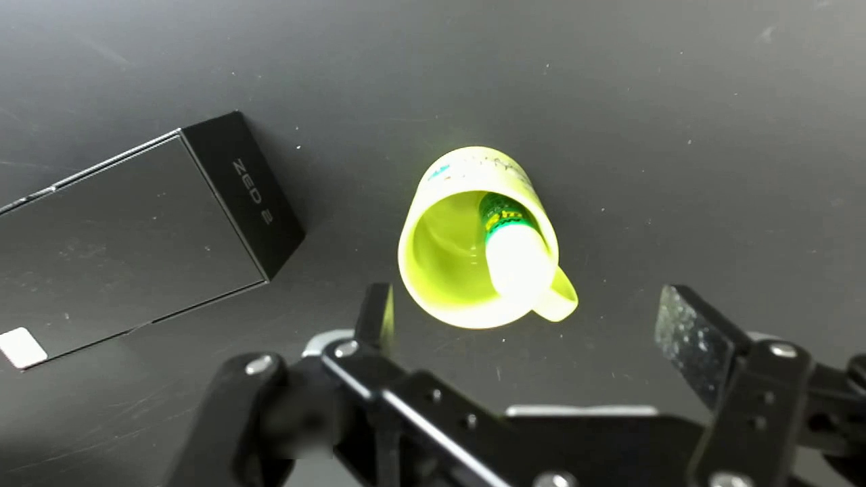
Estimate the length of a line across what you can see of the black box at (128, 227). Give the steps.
Physical size ≈ 10.4 cm
Edge pixels: (105, 161), (161, 319)
Size in pixels = sqrt((161 - 105)^2 + (319 - 161)^2) = 168 px
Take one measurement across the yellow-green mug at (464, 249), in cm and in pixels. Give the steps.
Physical size ≈ 8.5 cm
Edge pixels: (400, 273), (548, 220)
Size in pixels = sqrt((548 - 400)^2 + (273 - 220)^2) = 157 px
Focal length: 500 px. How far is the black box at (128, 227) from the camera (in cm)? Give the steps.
Depth = focal length * physical size / size in pixels = 500 * 10.4 / 168 = 31.0 cm
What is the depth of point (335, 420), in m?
0.116
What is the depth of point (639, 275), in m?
0.378
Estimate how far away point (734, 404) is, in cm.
9.0
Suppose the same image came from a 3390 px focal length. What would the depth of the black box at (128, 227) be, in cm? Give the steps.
Depth = focal length * physical size / size in pixels = 3390 * 10.4 / 168 = 209.9 cm
